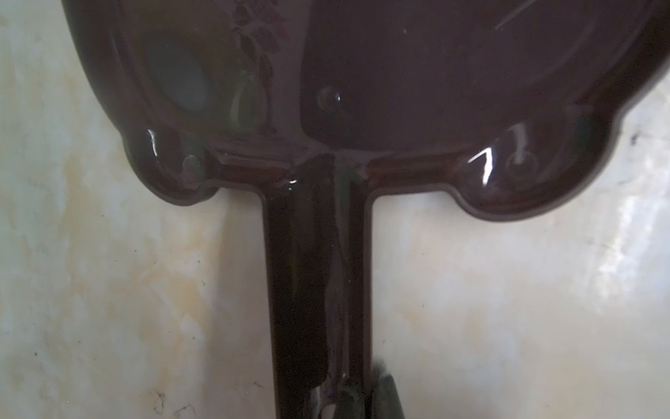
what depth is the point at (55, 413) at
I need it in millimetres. 167 millimetres.
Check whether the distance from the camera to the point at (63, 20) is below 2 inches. No.
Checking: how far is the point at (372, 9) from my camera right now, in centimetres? 8.2 centimetres.
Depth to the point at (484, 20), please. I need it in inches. 2.9 inches.
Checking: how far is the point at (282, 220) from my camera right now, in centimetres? 9.6 centimetres.
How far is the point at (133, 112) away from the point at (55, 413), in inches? 5.7 inches.
